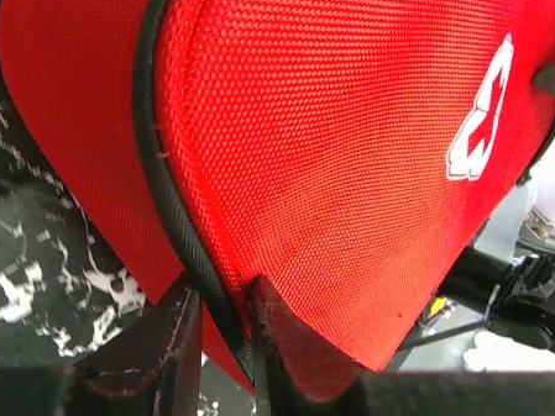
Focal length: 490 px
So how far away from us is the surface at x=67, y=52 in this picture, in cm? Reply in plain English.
About 11.6 cm from the camera.
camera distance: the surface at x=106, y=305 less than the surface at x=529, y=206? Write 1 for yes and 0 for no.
1
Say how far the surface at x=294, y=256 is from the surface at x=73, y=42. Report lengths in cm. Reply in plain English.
Straight line: 8.2 cm.
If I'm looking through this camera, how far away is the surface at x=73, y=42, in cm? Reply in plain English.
Looks like 11.4 cm.
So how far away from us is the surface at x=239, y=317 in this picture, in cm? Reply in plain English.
That's 13.2 cm.
